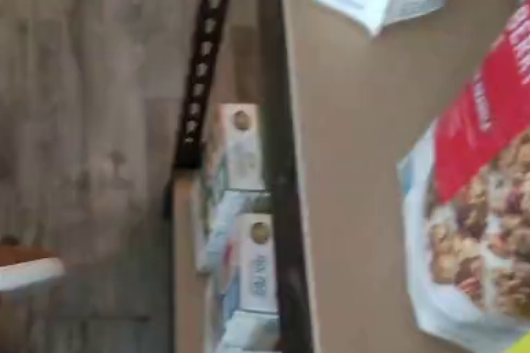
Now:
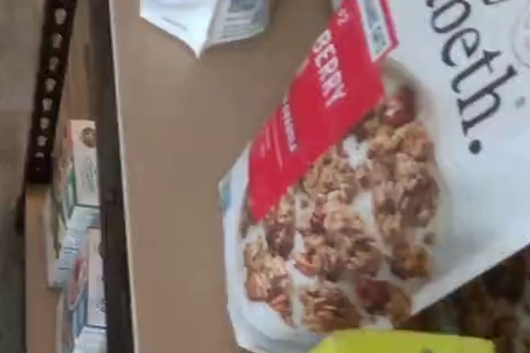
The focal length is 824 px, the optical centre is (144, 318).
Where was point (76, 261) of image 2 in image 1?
[226, 246]
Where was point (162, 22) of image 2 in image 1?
[337, 2]
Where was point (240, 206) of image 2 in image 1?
[425, 187]
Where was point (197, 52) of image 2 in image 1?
[373, 31]
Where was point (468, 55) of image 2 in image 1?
out of view
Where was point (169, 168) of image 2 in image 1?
[345, 150]
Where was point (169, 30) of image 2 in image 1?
[344, 10]
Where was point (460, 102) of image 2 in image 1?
out of view
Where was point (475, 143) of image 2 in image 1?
out of view
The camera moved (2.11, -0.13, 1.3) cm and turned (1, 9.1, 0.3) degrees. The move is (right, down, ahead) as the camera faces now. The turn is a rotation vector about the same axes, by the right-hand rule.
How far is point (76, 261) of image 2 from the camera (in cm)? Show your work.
Same point in image 1: (226, 246)
Lens distortion: small
Without the rotation = (226, 246) rotated by (-1, -9.1, -0.3) degrees = (94, 261)
Disparity in x = 94 - 76 = 18 px
Pixels from centre = 94 - 144 = -50 px
Depth = (focal length * move right - pixels from centre * move ahead) / disparity = (824 * 2.11 - (-50) * 1.3) / 18 = (1738.64 - (-65)) / 18 = 1803.64 / 18 = 100.2 cm
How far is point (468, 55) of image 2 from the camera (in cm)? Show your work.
Same point in image 1: out of view, so can't triangulate
Depth: about 27.1 cm
